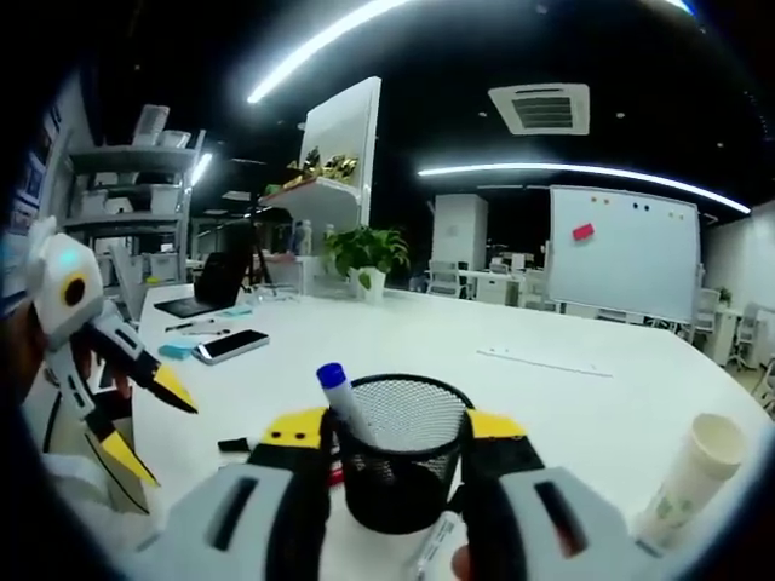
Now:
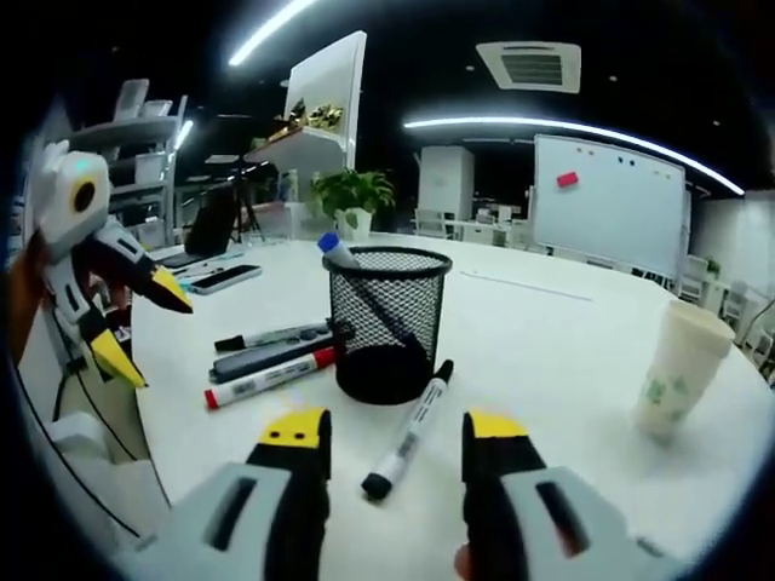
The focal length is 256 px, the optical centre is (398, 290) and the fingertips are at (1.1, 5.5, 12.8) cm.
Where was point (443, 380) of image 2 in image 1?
[456, 513]
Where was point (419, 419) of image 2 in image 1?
[429, 557]
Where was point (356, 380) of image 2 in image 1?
[366, 505]
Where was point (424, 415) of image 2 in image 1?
[434, 553]
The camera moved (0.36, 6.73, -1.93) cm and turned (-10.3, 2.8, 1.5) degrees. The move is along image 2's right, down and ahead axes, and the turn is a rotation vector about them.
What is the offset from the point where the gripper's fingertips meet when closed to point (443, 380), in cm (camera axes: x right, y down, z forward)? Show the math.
Same point in image 1: (456, 513)
Lens distortion: too large to triangulate
Depth by eye ≈ 18.0 cm
Right of the camera ≈ 3.4 cm
Down from the camera ≈ 6.7 cm
From the fingertips = (right, down, depth) − fingertips = (3.4, 6.7, 18.0) − (1.1, 5.5, 12.8) = (2.3, 1.2, 5.2) cm
Would the fingertips close on that exact spot? no
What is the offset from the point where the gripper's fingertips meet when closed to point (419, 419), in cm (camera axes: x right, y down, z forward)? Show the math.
Same point in image 1: (429, 557)
Lens distortion: too large to triangulate
Depth by eye ≈ 13.9 cm
Right of the camera ≈ 1.2 cm
Down from the camera ≈ 7.7 cm
From the fingertips = (right, down, depth) − fingertips = (1.2, 7.7, 13.9) − (1.1, 5.5, 12.8) = (0.1, 2.2, 1.1) cm
Would the fingertips close on that exact spot? no
